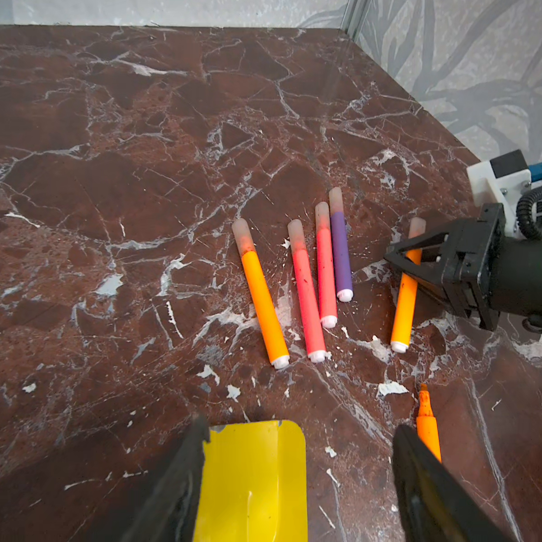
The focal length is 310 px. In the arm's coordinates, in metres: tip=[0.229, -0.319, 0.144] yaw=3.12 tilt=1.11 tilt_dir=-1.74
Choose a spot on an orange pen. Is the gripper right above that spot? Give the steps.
Orange pen: pixel (271, 330)
Spot straight below the gripper: (242, 475)
Gap right in the image ≈ 0.015 m
Gap up in the image ≈ 0.092 m
Image right, in the arm's axes = (cos(yaw), sin(yaw)) = (cos(3.12), sin(3.12)) = (-1.000, 0.022)
Image up, in the arm's axes = (-sin(yaw), cos(yaw)) = (-0.022, -1.000)
Move = gap right × image right + gap up × image up = 0.015 × (-1.000, 0.022) + 0.092 × (-0.022, -1.000) = (-0.017, -0.092) m
Target = tip + move = (0.229, -0.319) + (-0.017, -0.092) = (0.212, -0.411) m
Length of the move = √((-0.017)² + (-0.092)²) = 0.094 m
Lined up (within 0.02 m)? 0.094 ≥ 0.02, so no
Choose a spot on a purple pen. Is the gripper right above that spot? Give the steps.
Purple pen: pixel (337, 211)
Spot straight below the gripper: (242, 475)
Gap right in the image ≈ 0.082 m
Gap up in the image ≈ 0.229 m
Image right, in the arm's axes = (cos(yaw), sin(yaw)) = (cos(3.12), sin(3.12)) = (-1.000, 0.022)
Image up, in the arm's axes = (-sin(yaw), cos(yaw)) = (-0.022, -1.000)
Move = gap right × image right + gap up × image up = 0.082 × (-1.000, 0.022) + 0.229 × (-0.022, -1.000) = (-0.087, -0.227) m
Target = tip + move = (0.229, -0.319) + (-0.087, -0.227) = (0.142, -0.546) m
Length of the move = √((-0.087)² + (-0.227)²) = 0.243 m
Lined up (within 0.02 m)? 0.243 ≥ 0.02, so no
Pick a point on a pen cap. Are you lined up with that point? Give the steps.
Pen cap: pixel (241, 226)
Spot straight below the gripper: (242, 475)
Gap right in the image ≈ -0.018 m
Gap up in the image ≈ 0.186 m
Image right, in the arm's axes = (cos(yaw), sin(yaw)) = (cos(3.12), sin(3.12)) = (-1.000, 0.022)
Image up, in the arm's axes = (-sin(yaw), cos(yaw)) = (-0.022, -1.000)
Move = gap right × image right + gap up × image up = -0.018 × (-1.000, 0.022) + 0.186 × (-0.022, -1.000) = (0.014, -0.186) m
Target = tip + move = (0.229, -0.319) + (0.014, -0.186) = (0.243, -0.505) m
Length of the move = √(0.014² + (-0.186)²) = 0.187 m
Lined up (within 0.02 m)? 0.187 ≥ 0.02, so no
